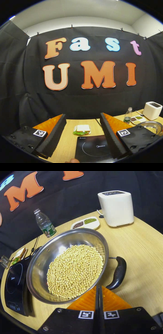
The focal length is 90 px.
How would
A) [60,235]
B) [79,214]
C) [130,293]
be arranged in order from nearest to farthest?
[130,293], [60,235], [79,214]

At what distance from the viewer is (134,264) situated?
18.7 cm

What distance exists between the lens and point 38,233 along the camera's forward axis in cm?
69.8

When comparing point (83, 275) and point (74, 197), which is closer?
point (83, 275)

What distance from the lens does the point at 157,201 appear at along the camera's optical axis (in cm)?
33.5

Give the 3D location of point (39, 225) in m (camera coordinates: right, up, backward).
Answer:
(-0.193, 0.130, -0.345)

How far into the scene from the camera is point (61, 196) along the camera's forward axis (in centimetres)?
50.9

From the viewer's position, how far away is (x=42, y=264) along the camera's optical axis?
291mm

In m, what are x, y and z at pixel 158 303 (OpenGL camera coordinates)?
(0.147, -0.125, -0.092)

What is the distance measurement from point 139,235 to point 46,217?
39.0 centimetres

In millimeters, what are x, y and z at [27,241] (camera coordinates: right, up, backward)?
(-529, 108, -722)

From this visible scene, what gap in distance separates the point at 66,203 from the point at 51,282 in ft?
1.997

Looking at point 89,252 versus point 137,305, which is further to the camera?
point 89,252

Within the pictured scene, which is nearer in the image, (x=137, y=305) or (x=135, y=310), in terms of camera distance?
(x=135, y=310)

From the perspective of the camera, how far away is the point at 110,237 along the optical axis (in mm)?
297

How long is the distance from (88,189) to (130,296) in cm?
74.0

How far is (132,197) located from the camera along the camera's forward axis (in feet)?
1.698

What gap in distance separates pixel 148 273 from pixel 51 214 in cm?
71.8

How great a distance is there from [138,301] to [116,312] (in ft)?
0.375

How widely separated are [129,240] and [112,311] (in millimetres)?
248

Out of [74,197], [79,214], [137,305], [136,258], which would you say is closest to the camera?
[137,305]

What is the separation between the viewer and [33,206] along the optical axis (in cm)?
50.7

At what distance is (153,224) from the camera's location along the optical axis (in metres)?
0.517
